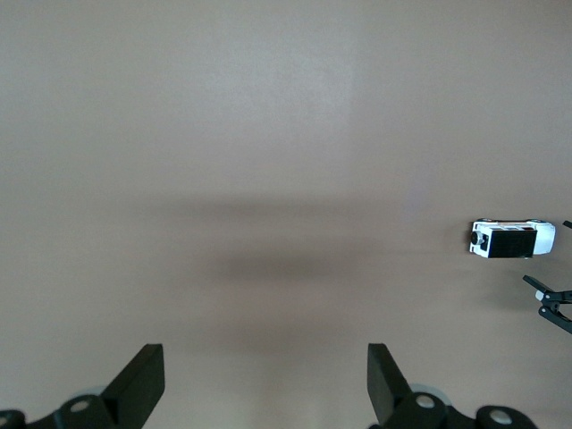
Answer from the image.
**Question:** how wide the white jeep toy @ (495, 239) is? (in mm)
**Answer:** Just about 54 mm.

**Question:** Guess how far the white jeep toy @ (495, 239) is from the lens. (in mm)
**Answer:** Roughly 497 mm.

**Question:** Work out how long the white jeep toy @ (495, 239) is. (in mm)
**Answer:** It's 130 mm long.

